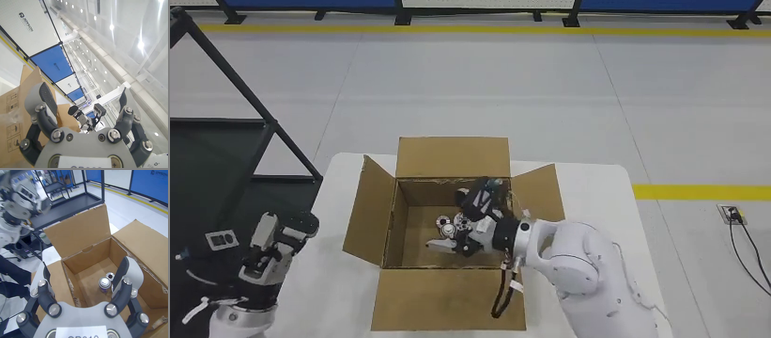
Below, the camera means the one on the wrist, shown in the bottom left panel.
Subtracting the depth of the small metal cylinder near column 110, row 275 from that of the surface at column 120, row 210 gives one hundred fifty-seven centimetres.
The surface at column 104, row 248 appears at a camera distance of thirty-six centimetres.
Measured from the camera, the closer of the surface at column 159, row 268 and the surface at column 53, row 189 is the surface at column 159, row 268.
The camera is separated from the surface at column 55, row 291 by twenty-three centimetres.
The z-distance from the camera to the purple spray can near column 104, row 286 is twenty-six centimetres.
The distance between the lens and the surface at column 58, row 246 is twenty-eight centimetres.
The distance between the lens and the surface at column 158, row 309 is twenty-three centimetres.
